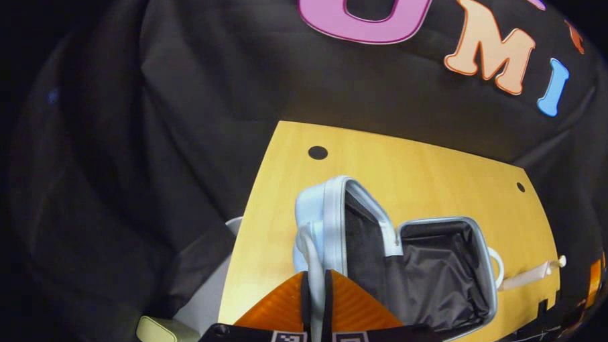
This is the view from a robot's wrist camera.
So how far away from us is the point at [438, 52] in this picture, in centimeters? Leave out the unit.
37.6
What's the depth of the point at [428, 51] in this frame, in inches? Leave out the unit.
15.1
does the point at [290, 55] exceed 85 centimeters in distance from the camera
No.
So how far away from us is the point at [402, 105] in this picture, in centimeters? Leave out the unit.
54.2
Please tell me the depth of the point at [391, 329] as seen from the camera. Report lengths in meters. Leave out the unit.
0.059
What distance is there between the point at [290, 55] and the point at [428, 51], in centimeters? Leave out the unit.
34.2
